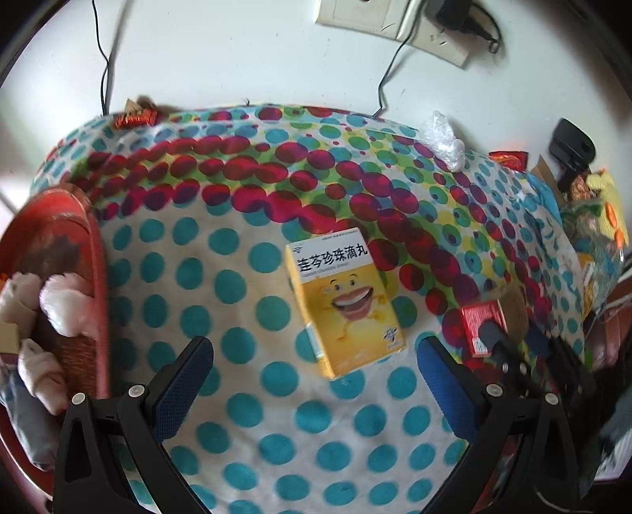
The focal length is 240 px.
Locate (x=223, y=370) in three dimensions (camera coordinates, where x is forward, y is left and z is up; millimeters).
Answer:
(141, 59, -66)

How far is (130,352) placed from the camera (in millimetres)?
132

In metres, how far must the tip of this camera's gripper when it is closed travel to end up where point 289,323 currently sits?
0.03

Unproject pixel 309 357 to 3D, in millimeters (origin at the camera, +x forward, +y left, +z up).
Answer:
(153, 3, -58)

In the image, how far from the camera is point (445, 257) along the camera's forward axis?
0.20 m

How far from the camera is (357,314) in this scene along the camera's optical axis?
0.450ft

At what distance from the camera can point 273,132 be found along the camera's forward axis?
0.23 meters

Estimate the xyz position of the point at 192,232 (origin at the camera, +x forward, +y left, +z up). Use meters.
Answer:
(0.172, 0.096, 0.029)

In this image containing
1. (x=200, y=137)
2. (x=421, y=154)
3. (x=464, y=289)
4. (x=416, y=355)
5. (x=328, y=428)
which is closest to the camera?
(x=328, y=428)

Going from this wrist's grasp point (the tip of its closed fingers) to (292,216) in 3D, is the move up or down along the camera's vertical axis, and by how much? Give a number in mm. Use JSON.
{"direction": "up", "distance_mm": 76}

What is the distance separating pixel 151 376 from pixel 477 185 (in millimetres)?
389

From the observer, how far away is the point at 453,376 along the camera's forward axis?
2.84 inches

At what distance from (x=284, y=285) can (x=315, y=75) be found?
0.764ft

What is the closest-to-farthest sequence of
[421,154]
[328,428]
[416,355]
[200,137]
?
[328,428] → [416,355] → [200,137] → [421,154]

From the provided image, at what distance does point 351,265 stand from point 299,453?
130mm

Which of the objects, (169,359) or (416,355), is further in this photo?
(416,355)

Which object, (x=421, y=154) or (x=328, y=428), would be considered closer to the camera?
(x=328, y=428)

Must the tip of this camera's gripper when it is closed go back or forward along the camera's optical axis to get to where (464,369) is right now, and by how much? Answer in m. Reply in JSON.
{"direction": "back", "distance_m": 0.055}

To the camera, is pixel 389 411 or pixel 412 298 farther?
pixel 412 298

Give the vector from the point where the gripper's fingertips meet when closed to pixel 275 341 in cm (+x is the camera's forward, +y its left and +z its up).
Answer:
(2.2, 2.6, -1.3)

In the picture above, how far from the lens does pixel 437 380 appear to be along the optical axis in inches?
3.30

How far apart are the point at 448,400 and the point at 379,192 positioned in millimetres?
186

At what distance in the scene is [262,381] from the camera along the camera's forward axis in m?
0.14

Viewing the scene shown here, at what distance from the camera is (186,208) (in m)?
0.18

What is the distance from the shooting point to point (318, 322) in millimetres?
133

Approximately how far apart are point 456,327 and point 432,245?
7.5cm

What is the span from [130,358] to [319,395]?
13.9 centimetres
